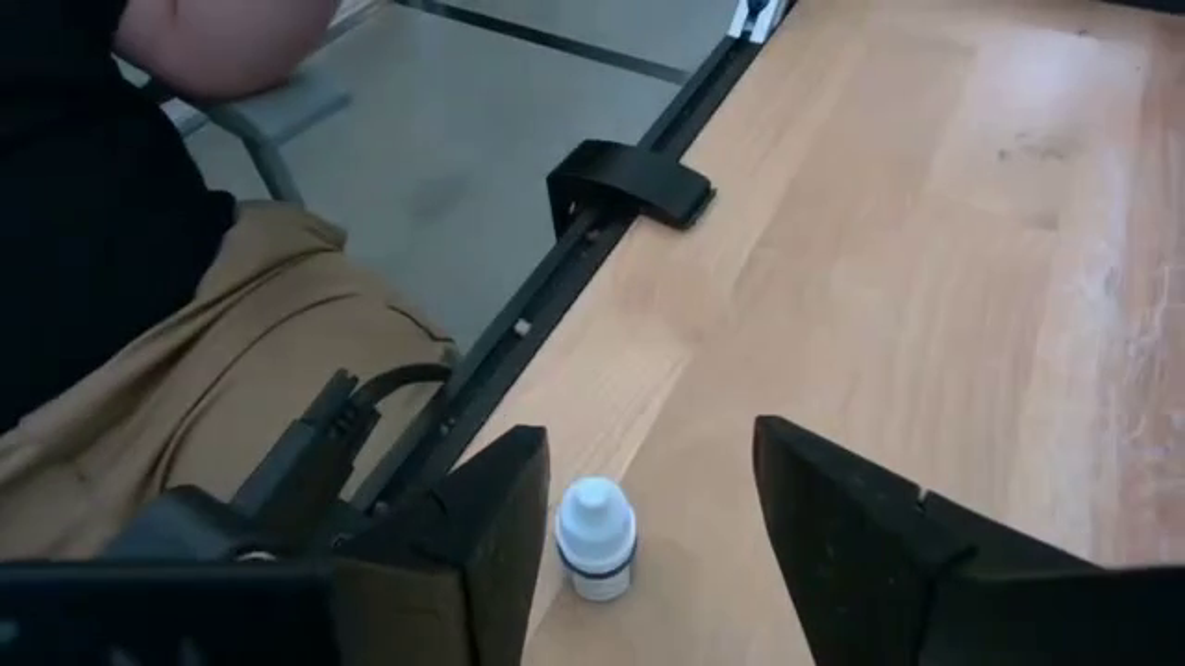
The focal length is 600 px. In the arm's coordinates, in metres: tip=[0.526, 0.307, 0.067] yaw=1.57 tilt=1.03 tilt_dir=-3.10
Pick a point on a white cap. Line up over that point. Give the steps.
White cap: at (595, 517)
Going straight down, the gripper lands at: (651, 552)
Error right in the image ≈ -0.012 m
Error up in the image ≈ -0.008 m (measured in the arm's xy plane; from this camera angle, the point appears above the landing spot)
Image right, in the arm's axes = (cos(yaw), sin(yaw)) = (cos(1.57), sin(1.57)) = (0.001, 1.000)
Image up, in the arm's axes = (-sin(yaw), cos(yaw)) = (-1.000, 0.001)
Move = error right × image right + error up × image up = -0.012 × (0.001, 1.000) + (-0.008) × (-1.000, 0.001) = (0.008, -0.012) m
New position = tip + move = (0.526, 0.307) + (0.008, -0.012) = (0.534, 0.295) m
Length of the move = √(0.008² + (-0.012)²) = 0.014 m
Already lined up (within 0.02 m)? 0.014 < 0.02, so yes
